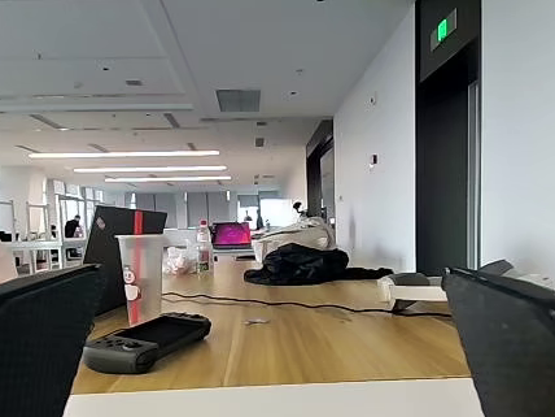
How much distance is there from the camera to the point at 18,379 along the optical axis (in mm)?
61

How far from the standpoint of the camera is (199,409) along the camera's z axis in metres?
0.371

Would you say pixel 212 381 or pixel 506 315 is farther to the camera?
pixel 212 381

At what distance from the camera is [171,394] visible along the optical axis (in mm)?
408

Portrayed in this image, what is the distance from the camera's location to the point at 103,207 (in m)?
0.735

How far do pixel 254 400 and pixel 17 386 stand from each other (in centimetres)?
36.7

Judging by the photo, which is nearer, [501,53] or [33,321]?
[33,321]

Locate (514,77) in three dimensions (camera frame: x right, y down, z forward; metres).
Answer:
(1.094, -0.597, 1.892)

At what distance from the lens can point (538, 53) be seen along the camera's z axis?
1.748 m

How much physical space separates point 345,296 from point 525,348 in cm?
91.5

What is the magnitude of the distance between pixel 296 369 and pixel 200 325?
202 millimetres

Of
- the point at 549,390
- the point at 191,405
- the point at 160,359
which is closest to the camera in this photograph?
the point at 549,390

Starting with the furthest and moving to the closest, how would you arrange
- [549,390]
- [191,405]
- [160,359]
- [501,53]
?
[501,53], [160,359], [191,405], [549,390]

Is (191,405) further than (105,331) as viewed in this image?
No

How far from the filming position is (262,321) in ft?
2.393

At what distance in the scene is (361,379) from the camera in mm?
435

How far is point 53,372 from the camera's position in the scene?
0.071 metres

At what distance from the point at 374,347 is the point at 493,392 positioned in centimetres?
52.6

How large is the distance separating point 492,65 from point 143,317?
209.2 centimetres

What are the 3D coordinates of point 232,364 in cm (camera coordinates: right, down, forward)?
(-6.1, 21.1, 51.2)

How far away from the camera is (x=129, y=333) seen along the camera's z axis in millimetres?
558

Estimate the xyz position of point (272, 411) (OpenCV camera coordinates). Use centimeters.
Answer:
(-0.5, 19.7, 36.1)

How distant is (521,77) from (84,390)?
6.845 ft
